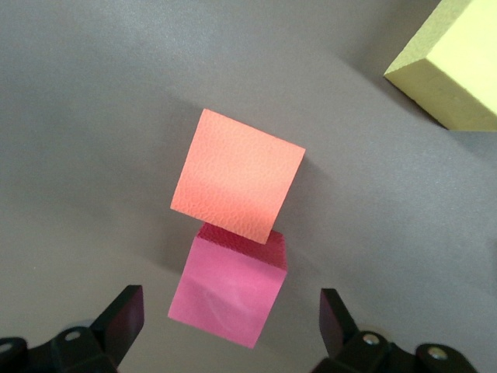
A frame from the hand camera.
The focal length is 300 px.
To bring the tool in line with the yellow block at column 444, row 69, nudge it right.
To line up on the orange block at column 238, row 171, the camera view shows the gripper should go up.
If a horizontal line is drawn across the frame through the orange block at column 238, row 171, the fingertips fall below it.
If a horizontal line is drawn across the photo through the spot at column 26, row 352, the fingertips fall above it.
